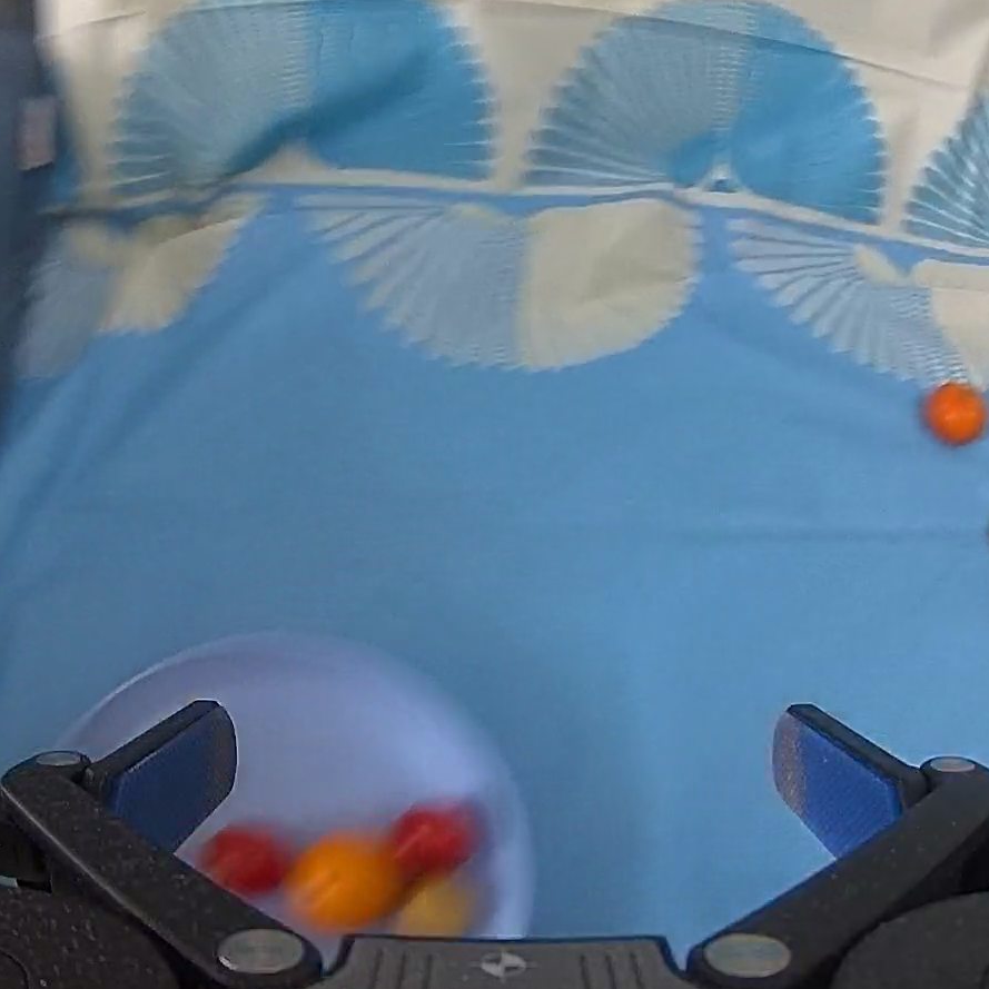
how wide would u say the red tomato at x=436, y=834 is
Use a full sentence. To fit around the red tomato at x=436, y=834, the fingers should spread 32 mm.
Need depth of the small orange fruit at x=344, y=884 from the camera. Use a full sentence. Seen from the camera, the small orange fruit at x=344, y=884 lies at a depth of 263 mm.
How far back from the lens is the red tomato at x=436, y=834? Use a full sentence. The distance between the lens and the red tomato at x=436, y=834 is 282 mm.
